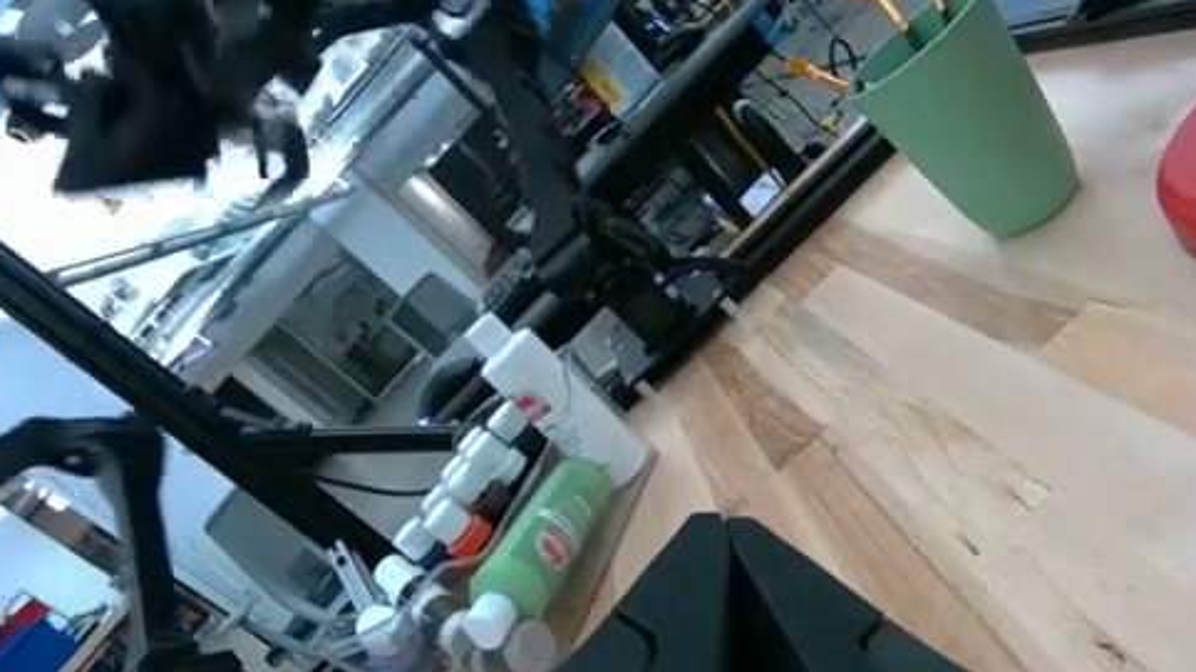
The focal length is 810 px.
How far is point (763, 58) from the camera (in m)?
1.146
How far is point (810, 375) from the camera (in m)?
0.532
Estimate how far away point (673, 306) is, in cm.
74.1
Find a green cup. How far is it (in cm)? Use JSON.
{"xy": [951, 97], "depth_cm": 40.7}
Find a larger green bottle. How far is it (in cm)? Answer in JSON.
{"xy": [514, 583], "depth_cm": 52.4}
